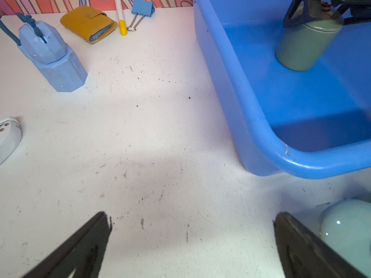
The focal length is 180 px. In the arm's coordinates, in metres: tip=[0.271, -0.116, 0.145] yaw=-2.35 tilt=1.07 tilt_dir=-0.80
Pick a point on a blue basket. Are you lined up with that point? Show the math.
Blue basket: at (346, 156)
Spot straight below the gripper: (187, 237)
Error right in the image: about 0.115 m
Error up in the image: about 0.042 m
Image right, in the arm's axes = (cos(yaw), sin(yaw)) = (cos(-2.35), sin(-2.35)) = (-0.703, -0.711)
Image up, in the arm's axes = (-sin(yaw), cos(yaw)) = (0.711, -0.703)
Move = error right * image right + error up * image up = 0.115 * (-0.703, -0.711) + 0.042 * (0.711, -0.703) = (-0.051, -0.111) m
Goal = tip + move = (0.271, -0.116) + (-0.051, -0.111) = (0.220, -0.227) m
Distance to move = sqrt((-0.051)^2 + (-0.111)^2) = 0.122 m
Lined up (within 0.02 m)? 0.122 >= 0.02, so no
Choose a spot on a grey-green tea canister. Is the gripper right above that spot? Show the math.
Grey-green tea canister: at (303, 45)
Spot straight below the gripper: (187, 237)
Error right in the image: about 0.202 m
Error up in the image: about 0.270 m
Image right, in the arm's axes = (cos(yaw), sin(yaw)) = (cos(-2.35), sin(-2.35)) = (-0.703, -0.711)
Image up, in the arm's axes = (-sin(yaw), cos(yaw)) = (0.711, -0.703)
Move = error right * image right + error up * image up = 0.202 * (-0.703, -0.711) + 0.270 * (0.711, -0.703) = (0.050, -0.333) m
Goal = tip + move = (0.271, -0.116) + (0.050, -0.333) = (0.321, -0.449) m
Distance to move = sqrt(0.050^2 + (-0.333)^2) = 0.337 m
Lined up (within 0.02 m)? 0.337 >= 0.02, so no
